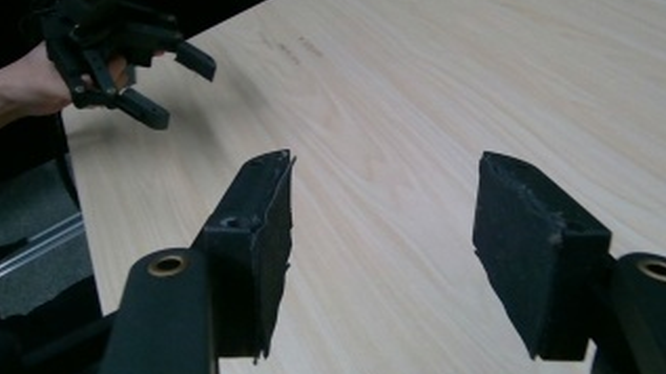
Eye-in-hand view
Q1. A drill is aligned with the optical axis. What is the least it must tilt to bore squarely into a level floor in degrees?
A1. 39

